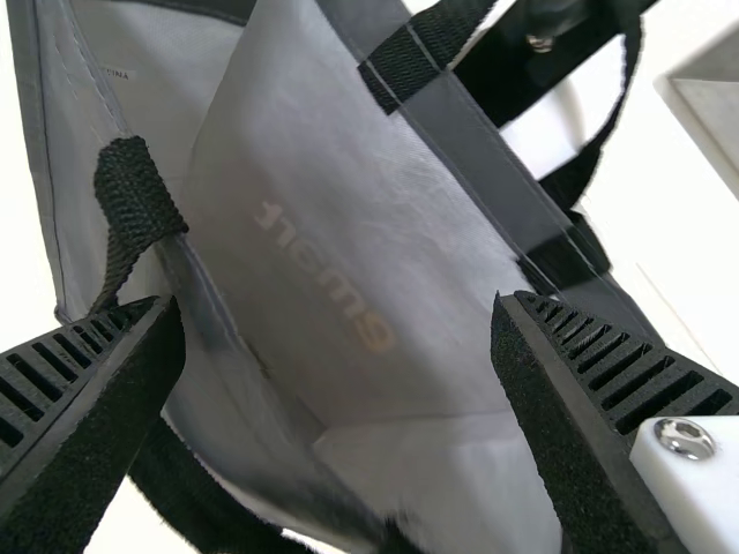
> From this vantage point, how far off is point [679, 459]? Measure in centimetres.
6 centimetres from the camera.
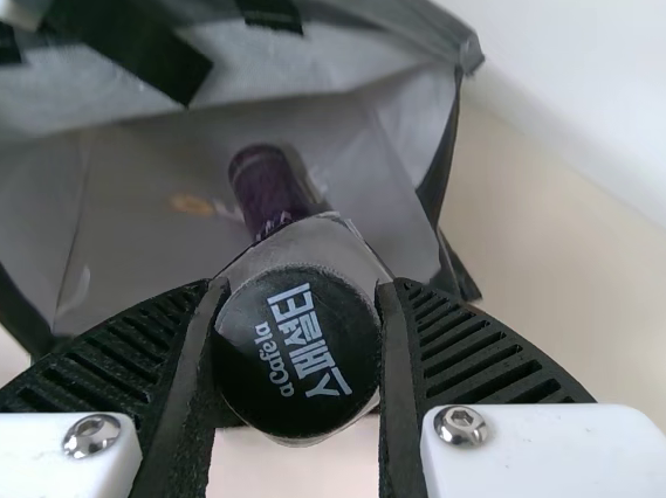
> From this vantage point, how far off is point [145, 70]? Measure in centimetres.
18 centimetres from the camera.
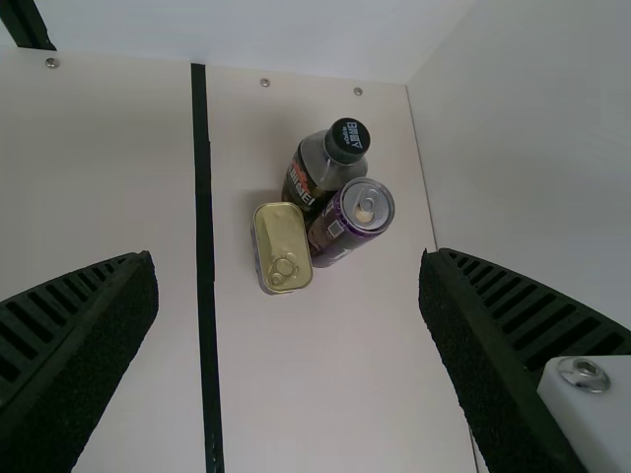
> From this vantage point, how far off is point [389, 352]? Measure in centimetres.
48 centimetres from the camera.
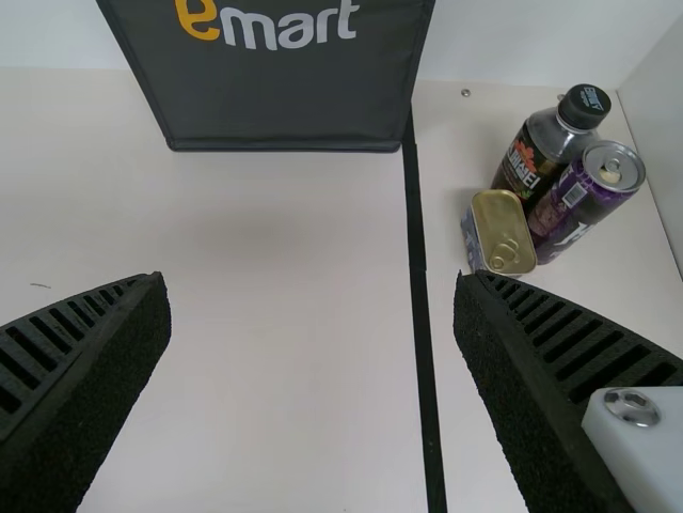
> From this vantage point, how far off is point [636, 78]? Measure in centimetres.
57 centimetres from the camera.
